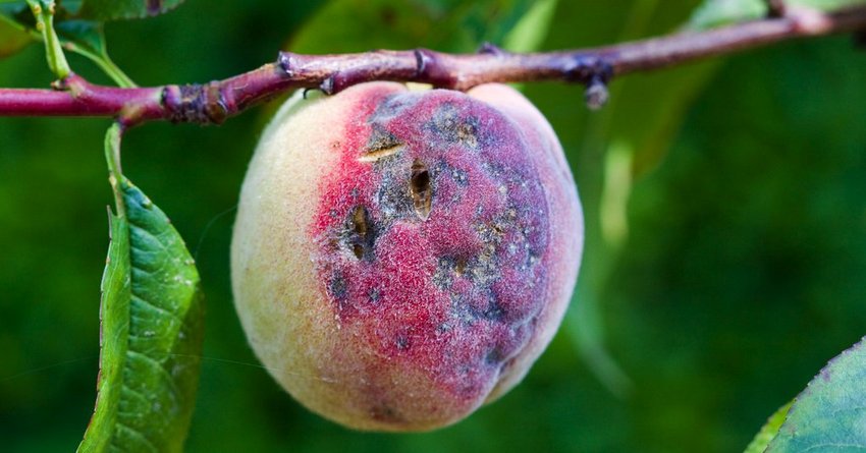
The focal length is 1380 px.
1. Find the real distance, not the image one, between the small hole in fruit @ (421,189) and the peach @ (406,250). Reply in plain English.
I'd say 0.5 in.
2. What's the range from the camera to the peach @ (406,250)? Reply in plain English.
9.3 in or so.
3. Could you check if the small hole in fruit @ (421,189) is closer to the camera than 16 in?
Yes.
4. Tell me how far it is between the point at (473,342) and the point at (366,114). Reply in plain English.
roughly 1.8 in
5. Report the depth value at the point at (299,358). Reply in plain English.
The point at (299,358) sits about 9.8 in away.
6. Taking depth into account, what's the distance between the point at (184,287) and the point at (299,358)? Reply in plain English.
My estimate is 1.1 in.
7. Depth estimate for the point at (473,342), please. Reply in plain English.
The depth is 9.6 in.
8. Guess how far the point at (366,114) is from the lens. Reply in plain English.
9.8 in.
